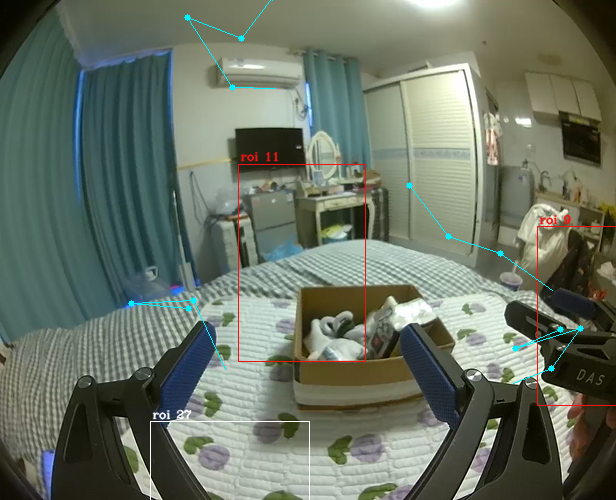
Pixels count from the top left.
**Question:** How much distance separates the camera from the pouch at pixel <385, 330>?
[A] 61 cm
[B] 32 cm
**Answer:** B

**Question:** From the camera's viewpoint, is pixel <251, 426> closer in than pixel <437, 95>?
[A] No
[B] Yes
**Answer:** B

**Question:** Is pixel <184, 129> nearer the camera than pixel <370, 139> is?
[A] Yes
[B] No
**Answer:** A

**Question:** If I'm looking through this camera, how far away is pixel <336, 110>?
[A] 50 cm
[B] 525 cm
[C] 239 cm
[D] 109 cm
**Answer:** C

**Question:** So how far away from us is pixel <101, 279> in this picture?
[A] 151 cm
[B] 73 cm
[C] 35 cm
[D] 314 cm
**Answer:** A

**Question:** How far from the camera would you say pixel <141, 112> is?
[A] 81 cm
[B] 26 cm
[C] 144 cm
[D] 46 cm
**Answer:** C

